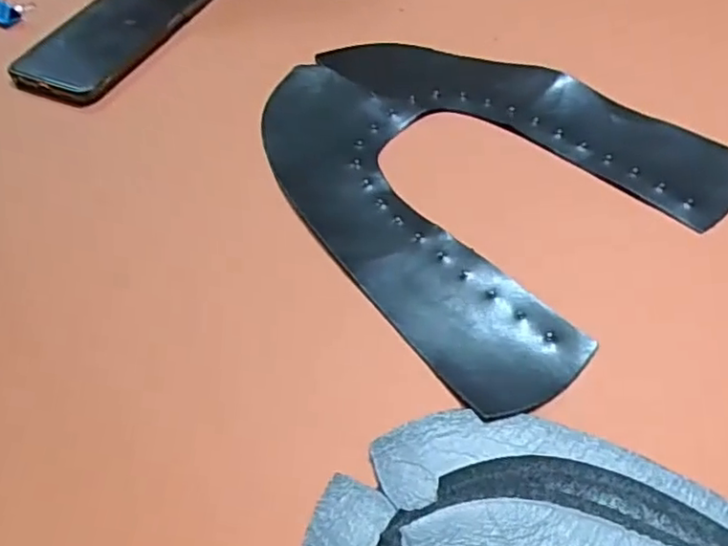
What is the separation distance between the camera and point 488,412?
0.285 meters

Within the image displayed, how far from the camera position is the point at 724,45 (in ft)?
1.413

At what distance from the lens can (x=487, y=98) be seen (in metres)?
0.421

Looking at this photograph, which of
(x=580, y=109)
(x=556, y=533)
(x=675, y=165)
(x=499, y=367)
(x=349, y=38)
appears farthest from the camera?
(x=349, y=38)

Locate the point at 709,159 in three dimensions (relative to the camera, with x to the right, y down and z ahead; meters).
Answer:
(0.203, -0.067, 0.370)

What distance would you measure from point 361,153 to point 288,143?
0.048m

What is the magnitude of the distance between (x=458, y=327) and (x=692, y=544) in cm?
13.3

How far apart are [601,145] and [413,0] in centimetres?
20.9

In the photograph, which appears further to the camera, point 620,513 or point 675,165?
point 675,165

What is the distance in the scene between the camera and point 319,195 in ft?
1.234

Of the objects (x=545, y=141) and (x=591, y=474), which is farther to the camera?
(x=545, y=141)

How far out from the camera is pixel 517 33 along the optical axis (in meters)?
0.463

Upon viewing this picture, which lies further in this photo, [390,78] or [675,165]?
[390,78]

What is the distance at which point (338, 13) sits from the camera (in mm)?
507

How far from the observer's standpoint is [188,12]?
513mm

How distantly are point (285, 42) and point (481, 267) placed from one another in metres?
0.271

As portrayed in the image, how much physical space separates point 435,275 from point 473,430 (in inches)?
3.42

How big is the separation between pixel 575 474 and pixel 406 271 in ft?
0.426

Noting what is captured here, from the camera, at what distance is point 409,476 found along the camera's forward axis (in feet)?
0.892

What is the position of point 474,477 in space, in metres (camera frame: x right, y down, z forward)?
(0.045, 0.083, 0.259)

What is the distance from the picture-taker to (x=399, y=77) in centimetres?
43.7

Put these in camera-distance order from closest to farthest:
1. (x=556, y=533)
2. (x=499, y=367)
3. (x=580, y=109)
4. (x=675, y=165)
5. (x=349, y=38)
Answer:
1. (x=556, y=533)
2. (x=499, y=367)
3. (x=675, y=165)
4. (x=580, y=109)
5. (x=349, y=38)

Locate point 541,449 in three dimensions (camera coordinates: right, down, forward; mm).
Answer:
(77, 77, 275)
